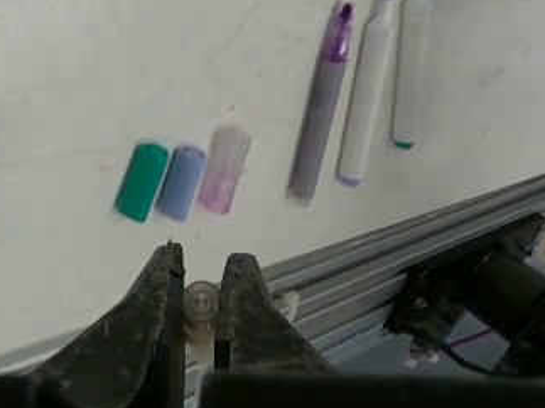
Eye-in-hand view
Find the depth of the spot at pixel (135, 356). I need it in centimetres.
8.6 cm
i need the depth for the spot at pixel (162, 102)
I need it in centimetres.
25.1 cm
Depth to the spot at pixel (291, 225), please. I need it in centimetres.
36.0 cm
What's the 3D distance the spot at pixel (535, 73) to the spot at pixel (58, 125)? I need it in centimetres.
35.1 cm
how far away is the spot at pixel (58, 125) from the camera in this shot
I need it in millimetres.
225 mm
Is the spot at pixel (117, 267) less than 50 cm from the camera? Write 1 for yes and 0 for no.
1
